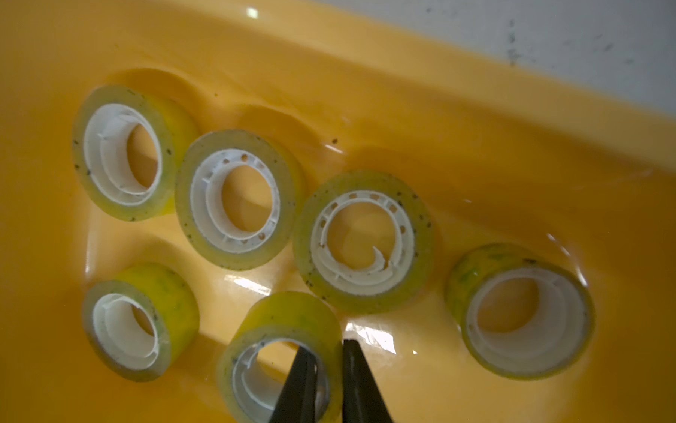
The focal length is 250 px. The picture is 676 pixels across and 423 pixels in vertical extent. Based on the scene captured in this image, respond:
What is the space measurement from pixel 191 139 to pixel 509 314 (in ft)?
0.467

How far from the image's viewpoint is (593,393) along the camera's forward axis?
98 mm

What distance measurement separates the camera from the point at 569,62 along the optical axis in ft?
0.296

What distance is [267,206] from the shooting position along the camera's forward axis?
0.109 metres

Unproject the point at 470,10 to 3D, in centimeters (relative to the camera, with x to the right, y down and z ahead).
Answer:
(4.6, -6.6, 9.1)

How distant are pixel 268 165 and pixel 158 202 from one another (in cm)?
4.9

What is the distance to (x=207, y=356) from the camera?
0.127 m

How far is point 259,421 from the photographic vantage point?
3.50 inches

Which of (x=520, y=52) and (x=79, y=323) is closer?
(x=520, y=52)

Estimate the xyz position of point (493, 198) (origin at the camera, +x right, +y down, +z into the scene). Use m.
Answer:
(0.056, -0.004, 0.095)

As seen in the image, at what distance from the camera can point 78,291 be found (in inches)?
4.88

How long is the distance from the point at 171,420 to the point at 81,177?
11.2 centimetres

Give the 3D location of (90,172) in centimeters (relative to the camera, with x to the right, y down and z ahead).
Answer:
(-10.1, -1.5, 9.7)

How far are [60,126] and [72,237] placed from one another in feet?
0.167

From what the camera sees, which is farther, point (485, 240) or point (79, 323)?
point (79, 323)

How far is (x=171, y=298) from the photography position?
11.3 cm

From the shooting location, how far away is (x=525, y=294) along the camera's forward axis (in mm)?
101

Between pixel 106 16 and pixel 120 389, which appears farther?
pixel 120 389

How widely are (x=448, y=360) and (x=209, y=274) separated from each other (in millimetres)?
115

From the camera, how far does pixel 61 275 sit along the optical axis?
0.118 m

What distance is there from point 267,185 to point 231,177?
0.053ft
